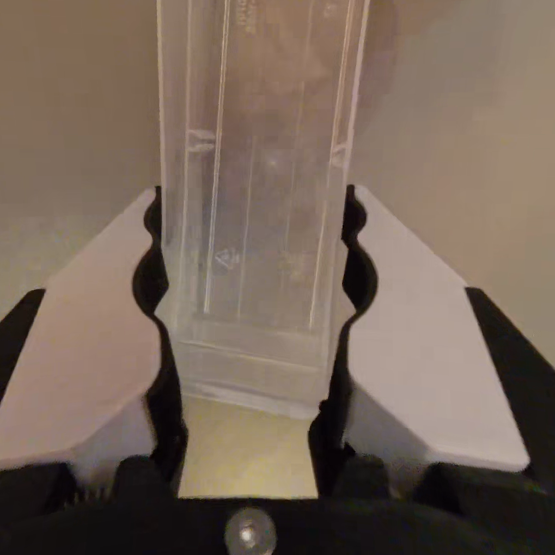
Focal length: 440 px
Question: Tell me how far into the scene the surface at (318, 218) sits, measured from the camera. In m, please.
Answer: 0.160

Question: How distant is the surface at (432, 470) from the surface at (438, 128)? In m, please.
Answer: 0.142

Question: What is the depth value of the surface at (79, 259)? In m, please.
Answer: 0.096

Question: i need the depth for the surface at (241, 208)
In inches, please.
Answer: 6.2

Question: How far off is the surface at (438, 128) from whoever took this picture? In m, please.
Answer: 0.172

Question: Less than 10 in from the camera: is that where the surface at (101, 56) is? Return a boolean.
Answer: True

